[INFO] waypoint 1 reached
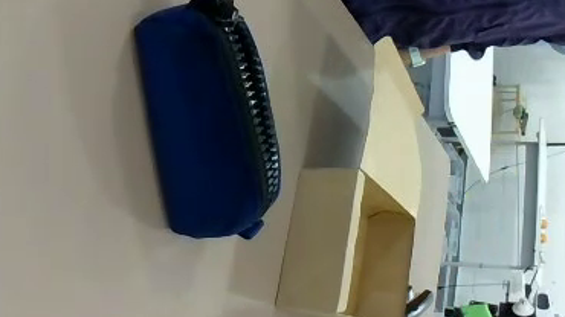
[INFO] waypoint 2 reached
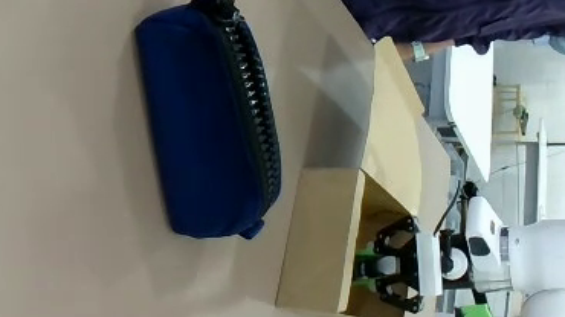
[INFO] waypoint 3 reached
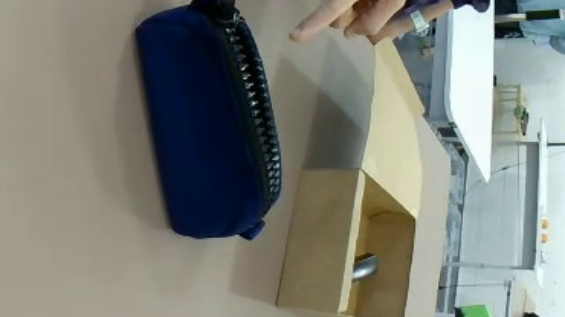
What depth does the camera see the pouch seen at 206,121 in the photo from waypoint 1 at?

46.0cm

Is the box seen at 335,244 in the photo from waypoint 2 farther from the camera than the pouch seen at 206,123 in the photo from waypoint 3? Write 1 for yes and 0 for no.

1

